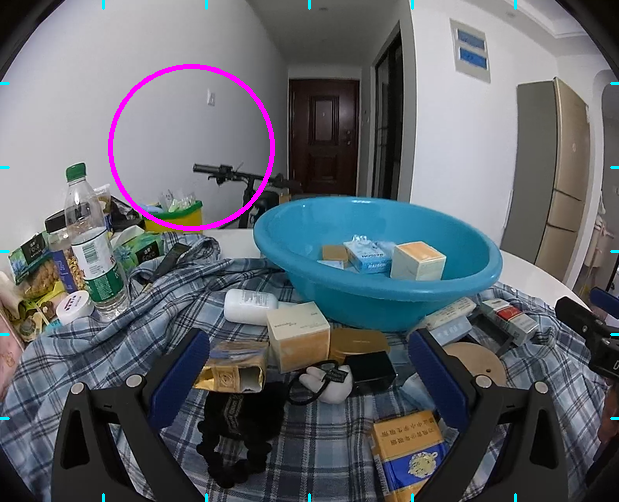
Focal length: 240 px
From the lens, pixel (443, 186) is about 1.5 m away.
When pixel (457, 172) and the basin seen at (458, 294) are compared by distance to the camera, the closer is the basin seen at (458, 294).
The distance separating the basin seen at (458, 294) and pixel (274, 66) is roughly 3.4 m.
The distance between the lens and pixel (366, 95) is 3.0 m.
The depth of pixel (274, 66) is 2.4 m.
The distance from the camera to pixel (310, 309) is 0.2 m.
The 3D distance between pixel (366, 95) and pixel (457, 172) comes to 2.4 m.
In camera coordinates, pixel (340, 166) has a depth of 4.1 m.
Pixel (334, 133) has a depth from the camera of 3.8 m.
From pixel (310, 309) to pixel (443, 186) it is 1.6 m.
